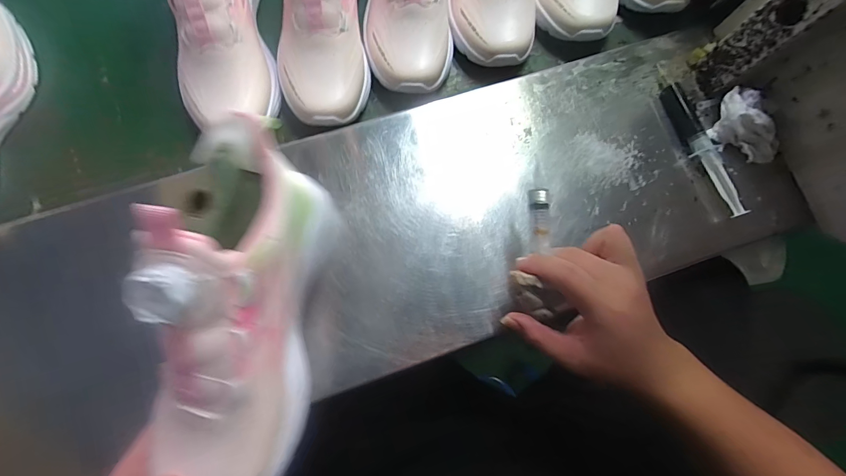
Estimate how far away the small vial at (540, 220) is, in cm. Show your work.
Endpoints: (538, 188), (541, 253)
Physical size ≈ 5.1 cm
Size in the image = √((541 - 538)² + (253 - 188)²) = 65 px
Focal length ≈ 370 px
Distance = focal length × physical size / size in the image = 370 × 5.1 / 65 = 29.0 cm
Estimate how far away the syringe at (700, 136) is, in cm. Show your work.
Endpoints: (659, 77), (749, 211)
Physical size ≈ 16.3 cm
Size in the image = √((749 - 659)² + (211 - 77)²) = 161 px
Distance = focal length × physical size / size in the image = 370 × 16.3 / 161 = 37.5 cm
